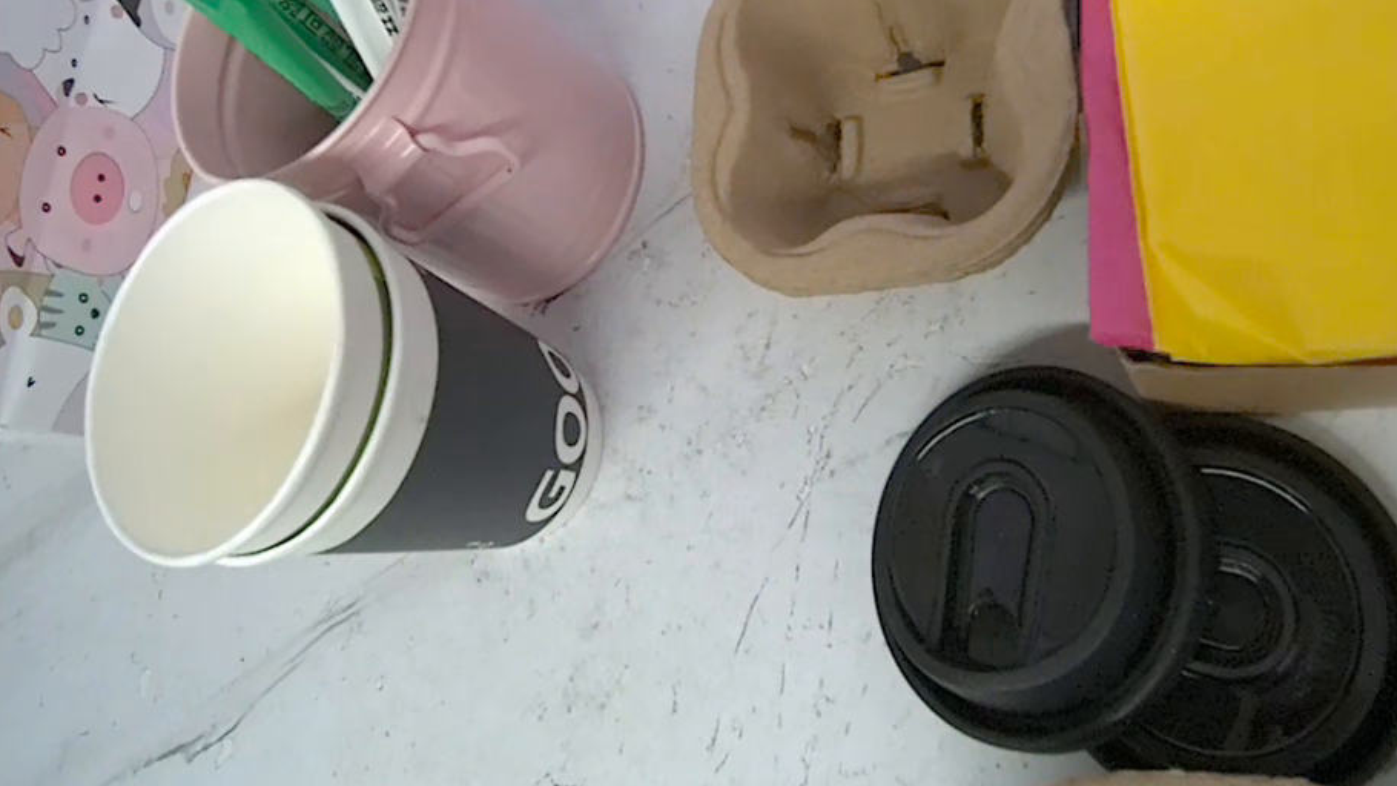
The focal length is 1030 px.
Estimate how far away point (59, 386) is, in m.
0.43
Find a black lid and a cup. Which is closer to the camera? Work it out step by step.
Black lid: at (1299, 685), depth ≈ 23.0 cm
Cup: at (266, 424), depth ≈ 29.3 cm
Depths: 23.0 < 29.3
Answer: black lid
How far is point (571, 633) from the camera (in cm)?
33.4
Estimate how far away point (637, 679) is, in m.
0.32
